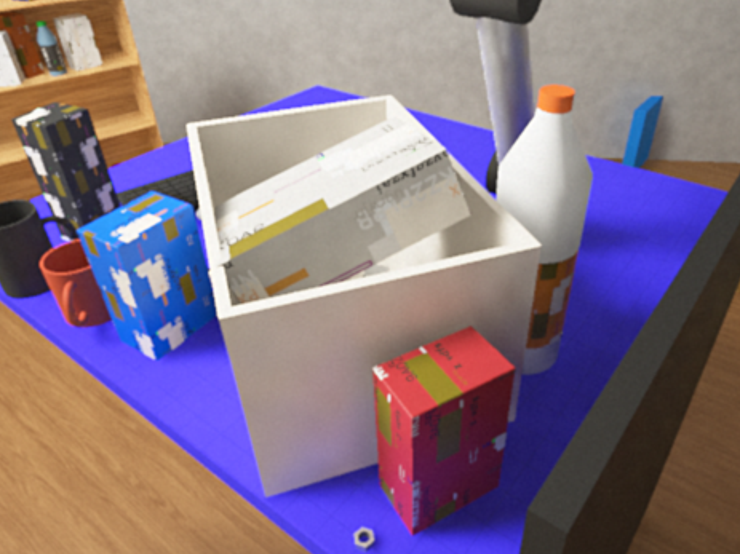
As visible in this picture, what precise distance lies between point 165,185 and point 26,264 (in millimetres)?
293

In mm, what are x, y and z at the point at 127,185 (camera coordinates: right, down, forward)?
(-434, -163, 1073)

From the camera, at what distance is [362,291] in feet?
1.474

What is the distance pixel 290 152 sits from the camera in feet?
2.514

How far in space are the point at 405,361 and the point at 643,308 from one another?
0.424 m

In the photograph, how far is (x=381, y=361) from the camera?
19.66 inches

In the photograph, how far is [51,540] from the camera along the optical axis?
59.39 inches

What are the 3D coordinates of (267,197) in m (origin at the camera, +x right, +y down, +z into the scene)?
(-0.097, -0.076, 0.564)

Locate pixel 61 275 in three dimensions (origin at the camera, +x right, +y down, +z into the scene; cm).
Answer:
(-36.4, -0.2, 71.4)

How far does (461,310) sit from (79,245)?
21.11 inches

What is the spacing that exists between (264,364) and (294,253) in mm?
93

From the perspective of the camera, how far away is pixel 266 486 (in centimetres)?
54.6

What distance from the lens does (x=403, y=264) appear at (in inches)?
33.00

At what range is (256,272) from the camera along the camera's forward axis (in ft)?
1.588

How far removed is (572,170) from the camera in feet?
1.711

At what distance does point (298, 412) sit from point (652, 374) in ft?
0.939

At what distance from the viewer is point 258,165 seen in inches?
30.06
